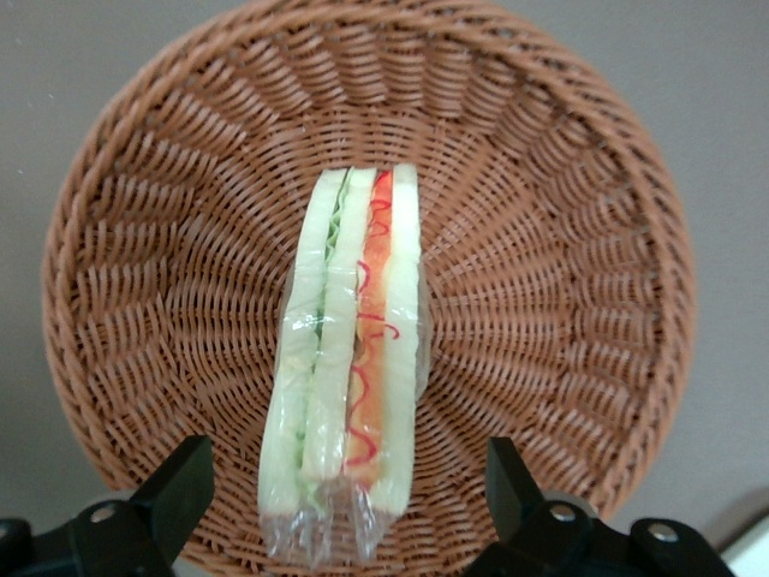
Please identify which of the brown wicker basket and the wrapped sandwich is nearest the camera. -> The wrapped sandwich.
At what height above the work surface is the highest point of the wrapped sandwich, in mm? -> ~131 mm.
